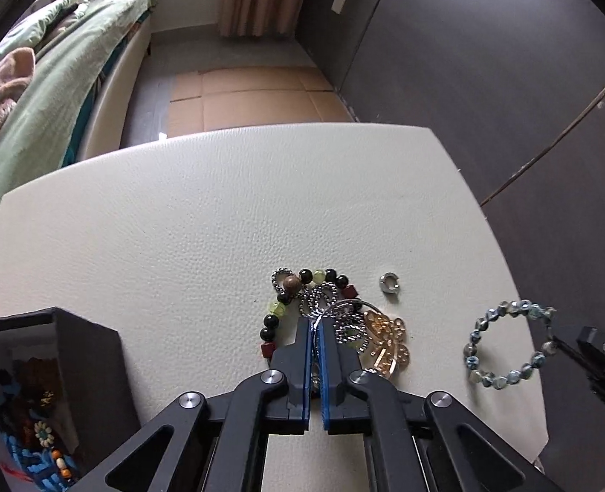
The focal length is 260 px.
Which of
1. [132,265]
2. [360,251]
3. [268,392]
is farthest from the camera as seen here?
[360,251]

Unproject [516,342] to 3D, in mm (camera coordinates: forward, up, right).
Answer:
(153, -78, 177)

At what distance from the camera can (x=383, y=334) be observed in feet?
0.446

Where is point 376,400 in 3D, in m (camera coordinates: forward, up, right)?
(0.062, -0.043, 0.020)

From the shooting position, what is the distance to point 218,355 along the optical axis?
0.119m

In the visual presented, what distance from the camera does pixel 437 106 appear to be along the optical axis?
555 millimetres

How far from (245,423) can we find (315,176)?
155mm

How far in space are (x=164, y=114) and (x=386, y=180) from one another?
0.902 metres

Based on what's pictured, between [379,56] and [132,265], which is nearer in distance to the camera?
[132,265]

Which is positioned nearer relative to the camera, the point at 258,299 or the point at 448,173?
the point at 258,299

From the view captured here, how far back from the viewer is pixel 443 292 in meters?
0.160

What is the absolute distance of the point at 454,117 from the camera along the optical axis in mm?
516

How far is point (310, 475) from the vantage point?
98mm

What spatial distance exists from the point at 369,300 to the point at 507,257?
527 millimetres

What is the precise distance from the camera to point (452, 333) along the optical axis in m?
0.149

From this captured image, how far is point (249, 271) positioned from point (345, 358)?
74 mm

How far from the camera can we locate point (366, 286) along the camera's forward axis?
0.151 m

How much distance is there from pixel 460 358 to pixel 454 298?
4.3 cm

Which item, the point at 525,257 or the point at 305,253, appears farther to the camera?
the point at 525,257

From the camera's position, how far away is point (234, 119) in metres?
0.798

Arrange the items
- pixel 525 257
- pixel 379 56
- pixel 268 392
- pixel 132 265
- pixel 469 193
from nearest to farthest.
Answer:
pixel 268 392
pixel 132 265
pixel 469 193
pixel 525 257
pixel 379 56

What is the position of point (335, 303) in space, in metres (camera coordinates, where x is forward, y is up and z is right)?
(0.138, -0.031, 0.018)

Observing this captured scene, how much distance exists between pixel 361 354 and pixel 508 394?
14.1cm
